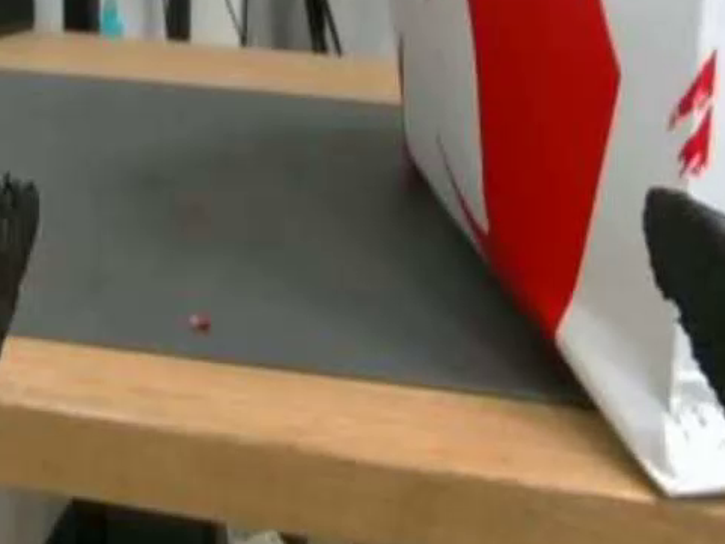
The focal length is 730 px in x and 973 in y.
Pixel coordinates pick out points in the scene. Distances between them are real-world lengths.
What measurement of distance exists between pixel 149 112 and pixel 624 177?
0.41m

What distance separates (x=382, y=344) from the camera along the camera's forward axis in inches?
11.40

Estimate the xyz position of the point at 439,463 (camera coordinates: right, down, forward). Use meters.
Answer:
(0.023, 0.044, 0.237)

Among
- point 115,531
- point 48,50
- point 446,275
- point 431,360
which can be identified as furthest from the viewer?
point 115,531

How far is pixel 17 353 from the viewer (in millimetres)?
258

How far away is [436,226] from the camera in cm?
39.3

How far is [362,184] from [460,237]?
83 mm

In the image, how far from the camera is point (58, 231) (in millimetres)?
343

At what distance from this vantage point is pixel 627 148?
21.2 centimetres

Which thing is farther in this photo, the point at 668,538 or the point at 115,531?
the point at 115,531

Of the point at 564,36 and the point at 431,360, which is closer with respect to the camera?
the point at 564,36

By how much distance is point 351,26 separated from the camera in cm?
310.3

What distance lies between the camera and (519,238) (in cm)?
26.1

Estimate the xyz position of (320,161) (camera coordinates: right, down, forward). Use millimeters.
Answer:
(-28, -54, 473)

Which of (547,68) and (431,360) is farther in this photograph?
(431,360)

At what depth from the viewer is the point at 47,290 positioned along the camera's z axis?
0.29 m

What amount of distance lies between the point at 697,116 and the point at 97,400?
0.19 metres

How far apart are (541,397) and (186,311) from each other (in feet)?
0.45

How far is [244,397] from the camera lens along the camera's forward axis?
253 mm

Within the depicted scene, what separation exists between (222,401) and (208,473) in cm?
1.9

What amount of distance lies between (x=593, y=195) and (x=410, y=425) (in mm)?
80

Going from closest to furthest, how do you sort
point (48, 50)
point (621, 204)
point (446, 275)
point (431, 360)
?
point (621, 204) → point (431, 360) → point (446, 275) → point (48, 50)

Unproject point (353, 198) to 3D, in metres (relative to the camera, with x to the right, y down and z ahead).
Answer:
(-0.006, -0.033, 0.423)
